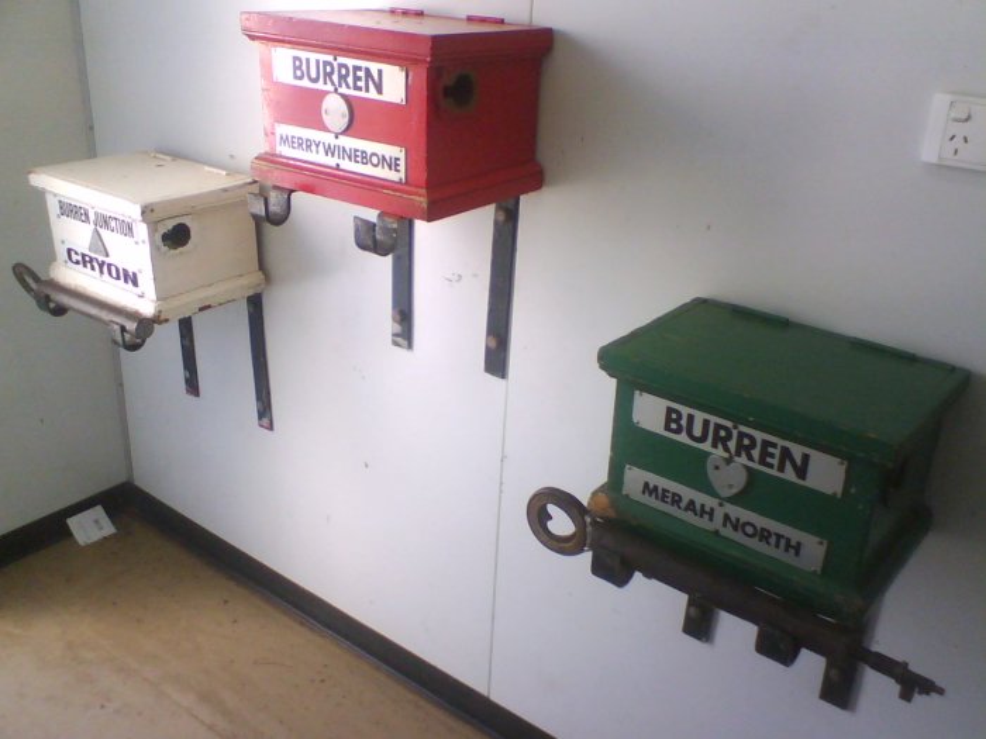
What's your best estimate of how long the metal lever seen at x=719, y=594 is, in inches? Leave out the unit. 21.6
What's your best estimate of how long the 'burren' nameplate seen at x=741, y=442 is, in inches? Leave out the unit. 9.8
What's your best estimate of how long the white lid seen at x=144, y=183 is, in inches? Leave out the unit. 14.5
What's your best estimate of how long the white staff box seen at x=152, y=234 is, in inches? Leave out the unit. 15.1
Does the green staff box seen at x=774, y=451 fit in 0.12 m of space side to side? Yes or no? no
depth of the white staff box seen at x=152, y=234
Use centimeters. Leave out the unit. 212.8
